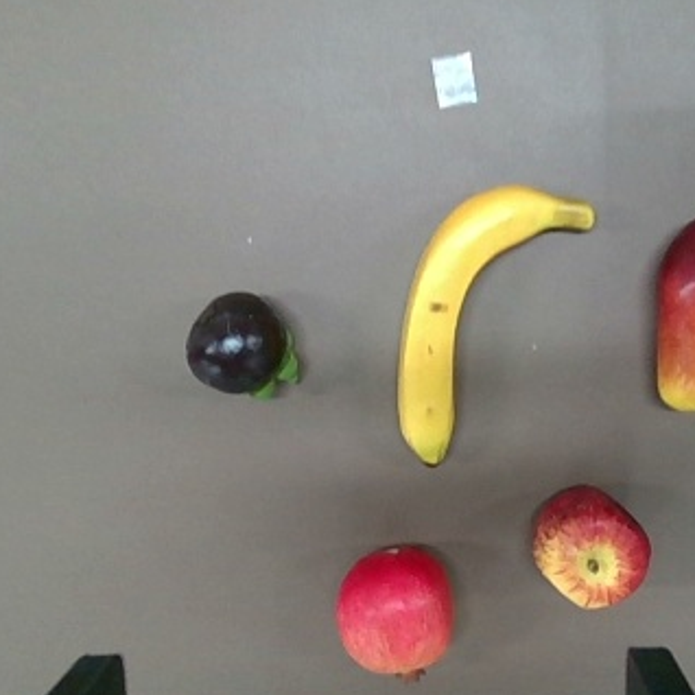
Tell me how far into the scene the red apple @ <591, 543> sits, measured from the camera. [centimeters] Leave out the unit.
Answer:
50.8
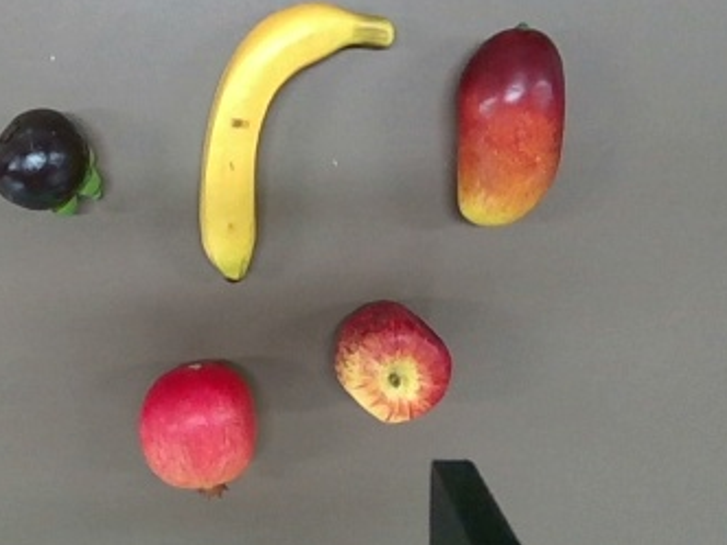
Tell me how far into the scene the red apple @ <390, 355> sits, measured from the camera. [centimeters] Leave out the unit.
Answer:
51.2
